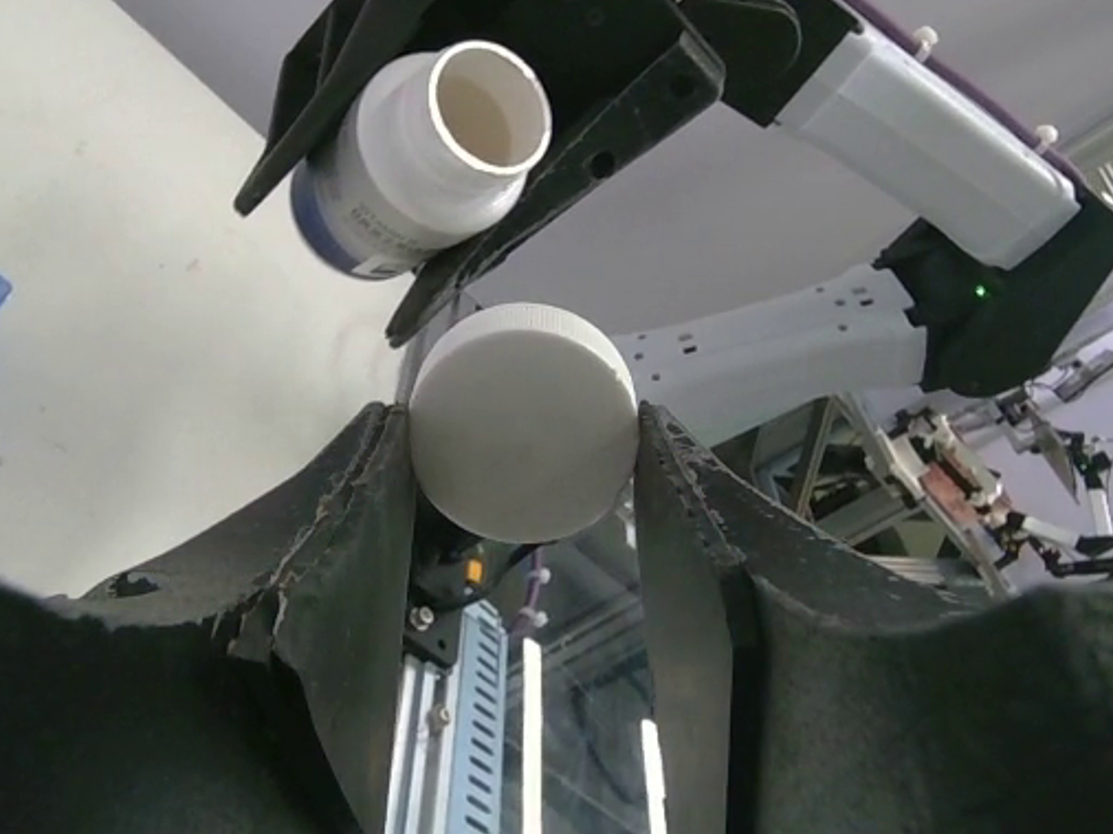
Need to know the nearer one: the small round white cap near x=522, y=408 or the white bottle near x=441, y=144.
The small round white cap is nearer the lens.
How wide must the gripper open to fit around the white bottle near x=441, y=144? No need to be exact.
Best guess: 48 millimetres.
